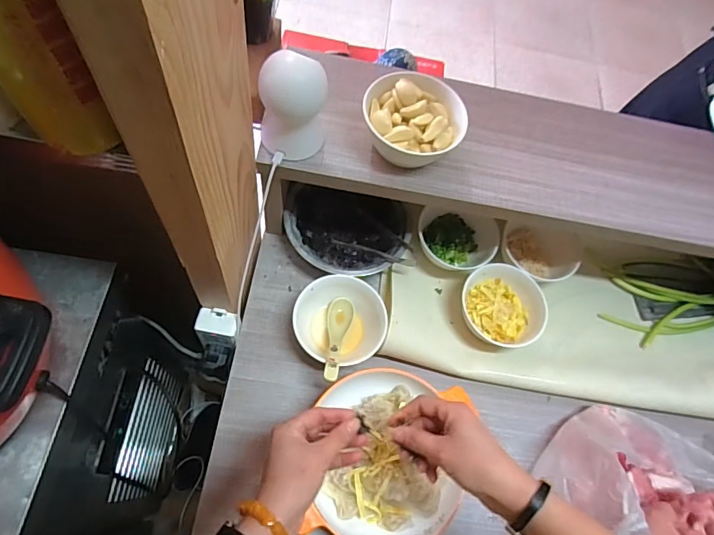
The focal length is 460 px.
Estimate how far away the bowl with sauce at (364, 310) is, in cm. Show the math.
Endpoints: (291, 321), (388, 321)
Actual size ≈ 13.1 cm
Apparent size = 388 - 291 = 97 px
Distance = focal length · actual size / apparent size = 460 · 13.1 / 97 = 62.1 cm
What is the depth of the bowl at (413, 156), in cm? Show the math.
Endpoints: (364, 118), (468, 118)
Actual size ≈ 12.7 cm
Apparent size = 468 - 364 = 104 px
Distance = focal length · actual size / apparent size = 460 · 12.7 / 104 = 56.2 cm
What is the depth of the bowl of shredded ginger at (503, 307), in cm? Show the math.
Endpoints: (460, 305), (547, 305)
Actual size ≈ 12.7 cm
Apparent size = 547 - 460 = 87 px
Distance = focal length · actual size / apparent size = 460 · 12.7 / 87 = 67.1 cm
